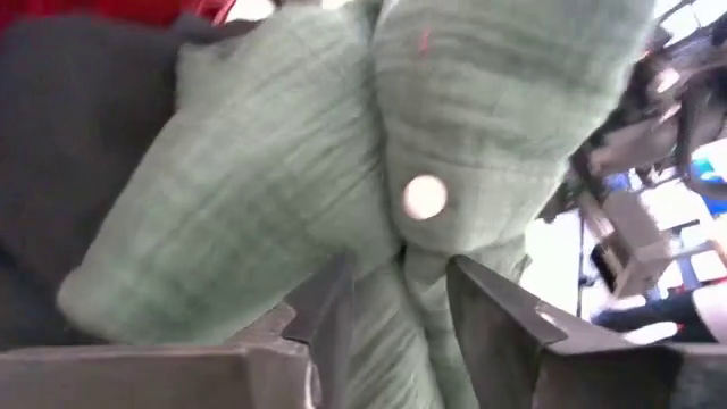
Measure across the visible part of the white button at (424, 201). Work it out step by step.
True size ~ 1.3 cm
Opposite edges: (424, 175), (424, 218)
Size in pixels = 218 - 175 = 43 px
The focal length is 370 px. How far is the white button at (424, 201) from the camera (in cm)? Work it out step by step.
Depth = focal length * true size / size in pixels = 370 * 1.3 / 43 = 11.2 cm
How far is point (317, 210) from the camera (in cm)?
10.5
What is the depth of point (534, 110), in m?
0.10
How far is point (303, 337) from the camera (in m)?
0.06
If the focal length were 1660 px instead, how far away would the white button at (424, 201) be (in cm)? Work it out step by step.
Depth = focal length * true size / size in pixels = 1660 * 1.3 / 43 = 50.2 cm
